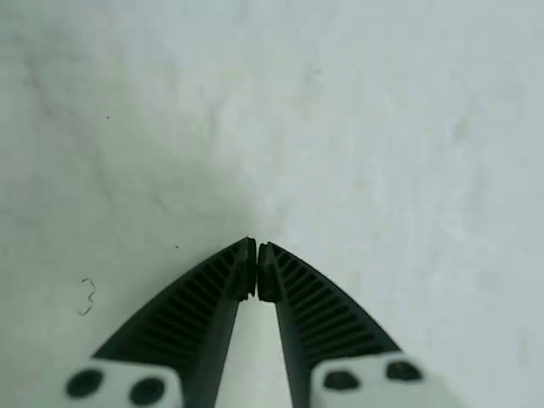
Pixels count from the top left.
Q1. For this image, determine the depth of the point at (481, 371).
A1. ~0.156 m

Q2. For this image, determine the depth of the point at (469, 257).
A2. ~0.155 m

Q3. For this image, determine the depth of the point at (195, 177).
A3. ~0.143 m

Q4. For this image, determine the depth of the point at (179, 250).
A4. ~0.144 m

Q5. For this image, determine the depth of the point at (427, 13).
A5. ~0.142 m

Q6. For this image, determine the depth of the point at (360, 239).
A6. ~0.150 m

